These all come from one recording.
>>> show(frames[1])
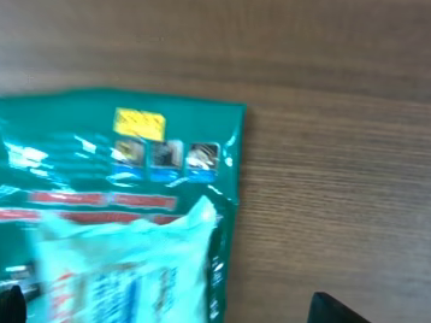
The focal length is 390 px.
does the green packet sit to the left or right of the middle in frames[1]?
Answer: Left
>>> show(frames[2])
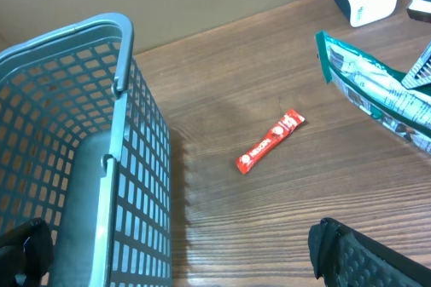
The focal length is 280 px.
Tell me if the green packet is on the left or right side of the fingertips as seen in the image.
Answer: Right
